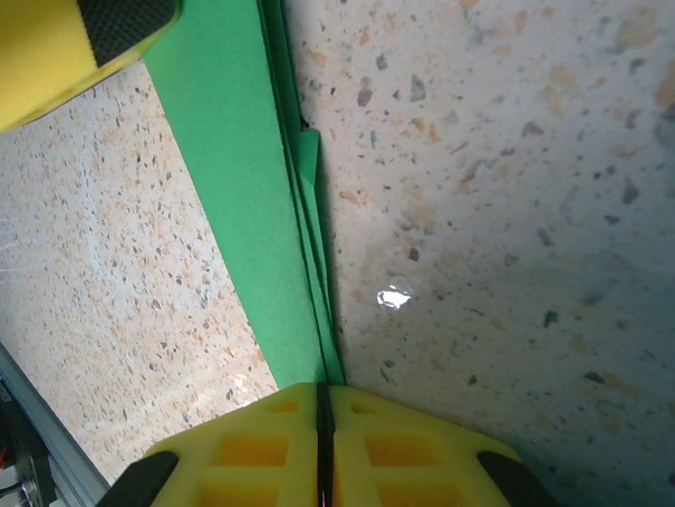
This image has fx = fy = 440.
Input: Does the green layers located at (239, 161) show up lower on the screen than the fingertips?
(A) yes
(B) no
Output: B
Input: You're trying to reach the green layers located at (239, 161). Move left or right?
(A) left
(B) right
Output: A
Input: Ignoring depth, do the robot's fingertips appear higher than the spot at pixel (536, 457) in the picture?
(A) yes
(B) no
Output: A
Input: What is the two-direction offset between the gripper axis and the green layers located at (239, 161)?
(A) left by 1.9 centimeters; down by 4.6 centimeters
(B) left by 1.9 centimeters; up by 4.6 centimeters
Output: B
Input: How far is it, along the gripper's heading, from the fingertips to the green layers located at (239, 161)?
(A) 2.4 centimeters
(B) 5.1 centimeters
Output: A
